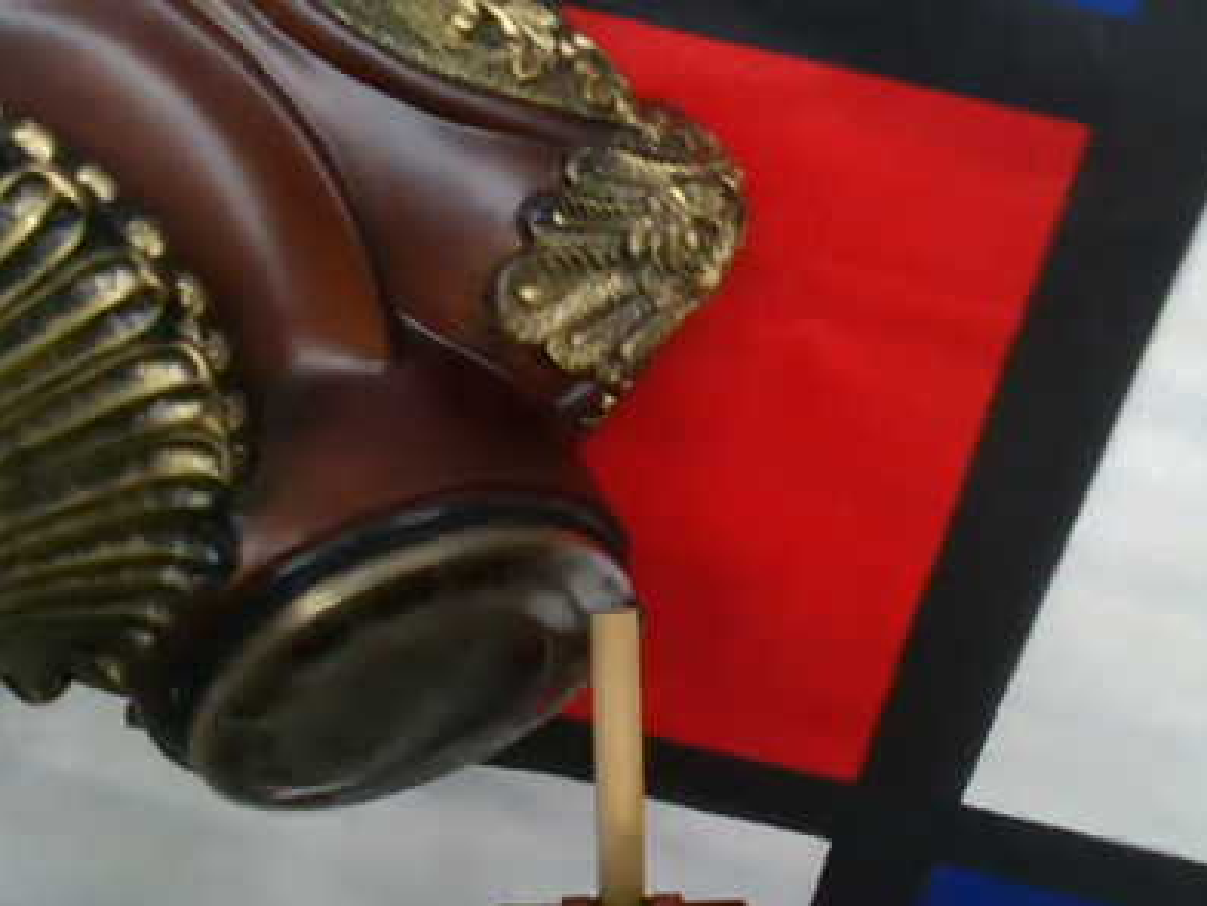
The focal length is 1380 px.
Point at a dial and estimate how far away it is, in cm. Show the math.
Position in the image: (385, 652)
Endpoints: (154, 740), (618, 568)
Apparent size = √((618 − 154)² + (740 − 568)²) = 495 px
Actual size ≈ 8.3 cm
Depth = focal length × actual size ÷ apparent size = 1380 × 8.3 ÷ 495 = 23.1 cm
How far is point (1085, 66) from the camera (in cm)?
25.9
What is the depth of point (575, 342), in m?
0.245
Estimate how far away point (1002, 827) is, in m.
0.350
